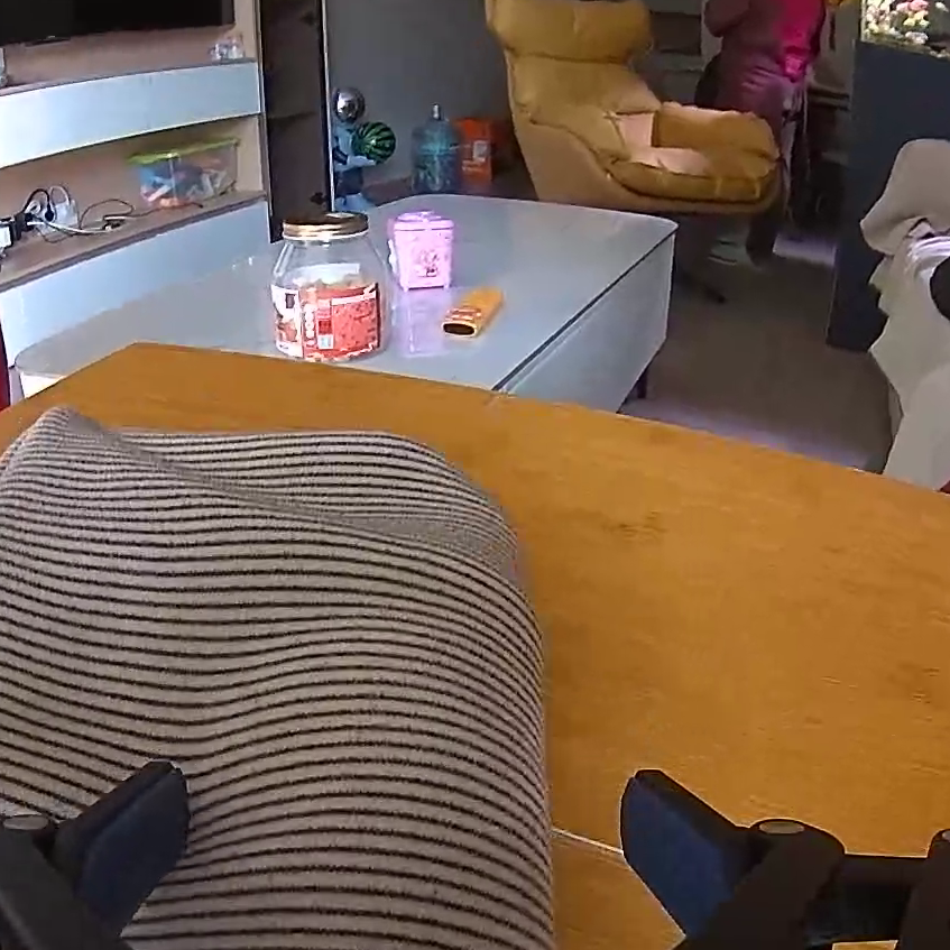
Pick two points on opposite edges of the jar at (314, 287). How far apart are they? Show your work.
Physical size ≈ 10.6 cm
Endpoints: (271, 287), (381, 287)
Size in the image = 381 - 271 = 110 px
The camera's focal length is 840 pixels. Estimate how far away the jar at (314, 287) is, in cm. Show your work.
Depth = focal length * physical size / size in the image = 840 * 10.6 / 110 = 80.9 cm
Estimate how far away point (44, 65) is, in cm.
182.7
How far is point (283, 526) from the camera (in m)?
0.175
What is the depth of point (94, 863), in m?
0.093
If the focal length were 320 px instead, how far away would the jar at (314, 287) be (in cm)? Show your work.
Depth = focal length * physical size / size in the image = 320 * 10.6 / 110 = 30.8 cm
